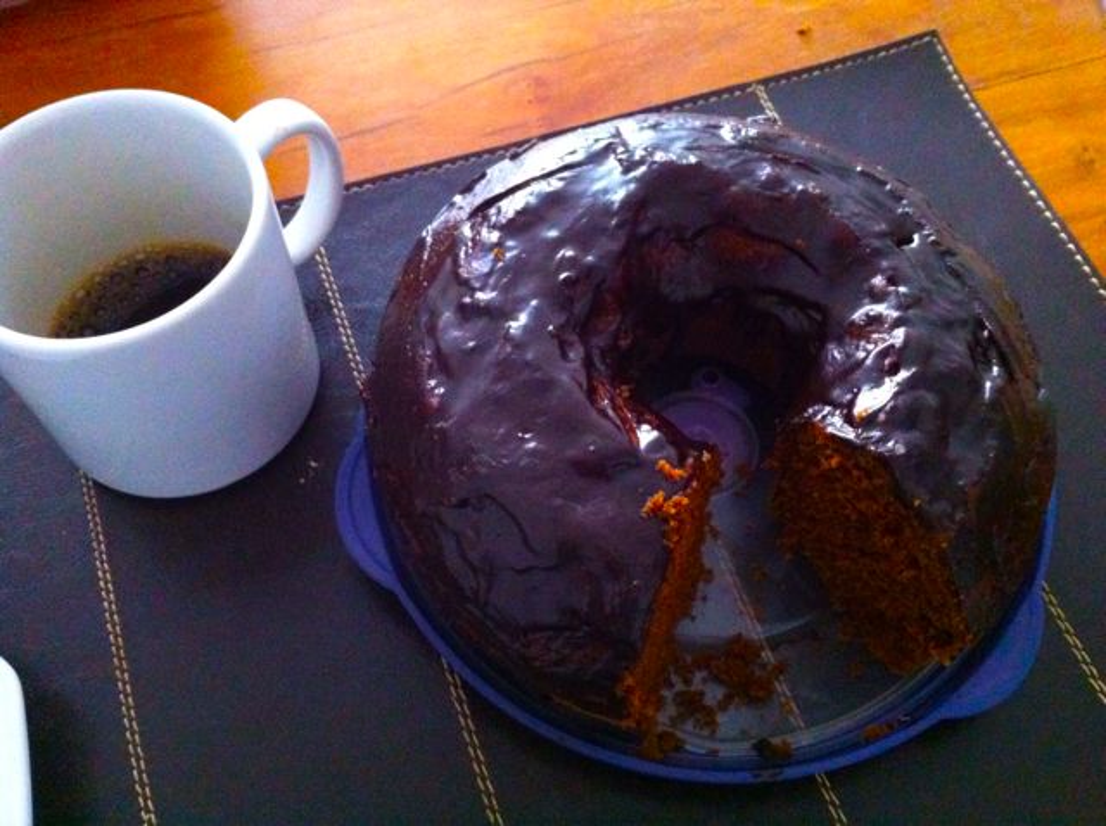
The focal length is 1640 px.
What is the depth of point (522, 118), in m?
0.741
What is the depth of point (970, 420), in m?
0.571
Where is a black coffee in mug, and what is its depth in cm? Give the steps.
Location: (137, 287)
Edge pixels: (50, 325), (225, 249)
Apparent span = √((225 − 50)² + (325 − 249)²) = 191 px
Physical span ≈ 7.1 cm
Distance = focal length × physical span ÷ apparent span = 1640 × 7.1 ÷ 191 = 61.0 cm
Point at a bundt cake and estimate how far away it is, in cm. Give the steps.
Location: (622, 482)
Edge pixels: (368, 405), (1048, 410)
Apparent span = √((1048 − 368)² + (410 − 405)²) = 680 px
Physical span ≈ 24.1 cm
Distance = focal length × physical span ÷ apparent span = 1640 × 24.1 ÷ 680 = 58.1 cm
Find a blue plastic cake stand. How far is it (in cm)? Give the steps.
Location: (953, 704)
Edge pixels: (346, 548), (1004, 698)
Apparent span = √((1004 − 346)² + (698 − 548)²) = 675 px
Physical span ≈ 24.5 cm
Distance = focal length × physical span ÷ apparent span = 1640 × 24.5 ÷ 675 = 59.5 cm
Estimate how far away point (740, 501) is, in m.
0.636
